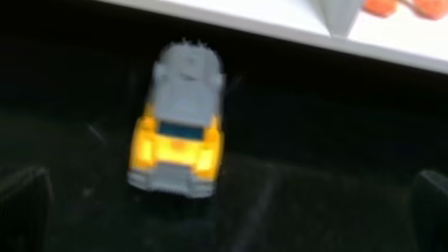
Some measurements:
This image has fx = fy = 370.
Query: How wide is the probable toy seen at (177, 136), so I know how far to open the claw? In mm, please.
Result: 53 millimetres
